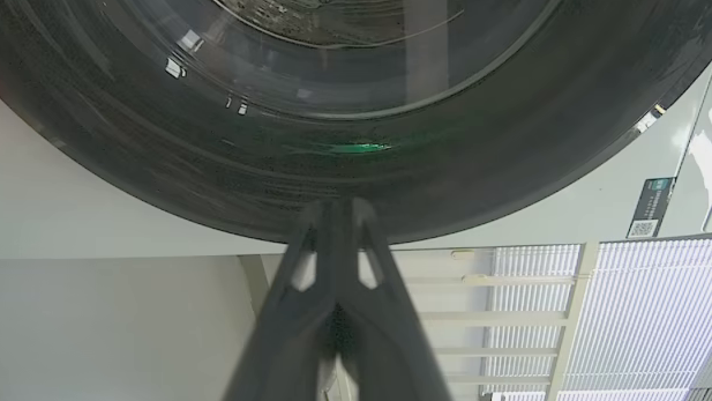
Depth check: is the point at (154, 105) in front of the point at (2, 158) from the camera's point of view?
yes

Compute the depth of the point at (15, 71) in camera coordinates. Report lengths in m. Leave out the unit.
0.331

Please verify whether the lens is less than 1.6 metres from the point at (84, 359).
yes

depth of the point at (392, 53)
Report lengths in m. Leave out the unit.
0.378

So how far away from us is the point at (85, 188) in this picture (m)? Leave out the unit.
0.455

How long would a straight line from the point at (85, 188) to the point at (84, 359) be (m)? Leave out the unit.
0.584

The point at (508, 177) — depth (m)? Leave out the unit.
0.392

The point at (15, 71) is how far from the point at (392, 53) (m)? Leave out the unit.
0.242

